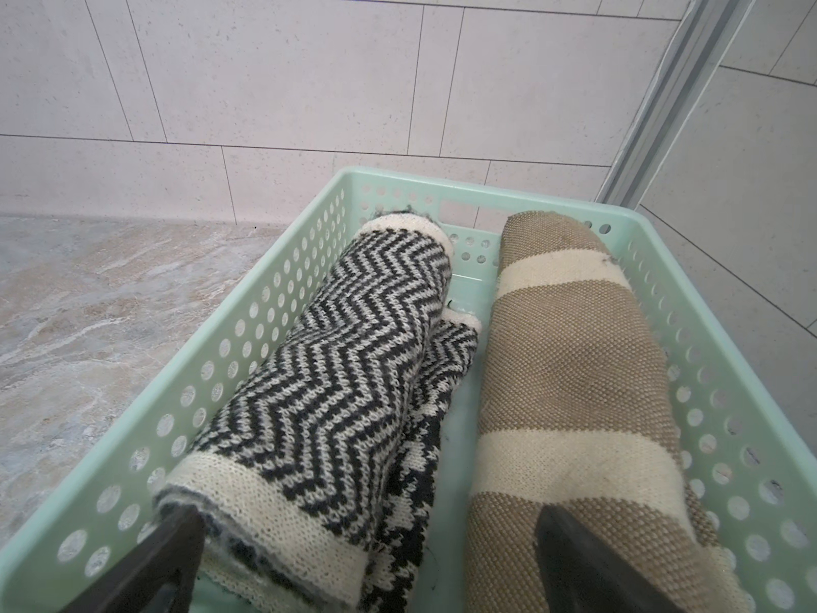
How far does the hand need to go straight ahead to be even with the shallow mint-green perforated plastic basket @ 233,340? (in millimetres) Return JSON.
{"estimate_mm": 86}
Based on this wrist cam shot, is the shallow mint-green perforated plastic basket @ 233,340 left of where the TCP is now? Return JSON.
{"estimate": true}
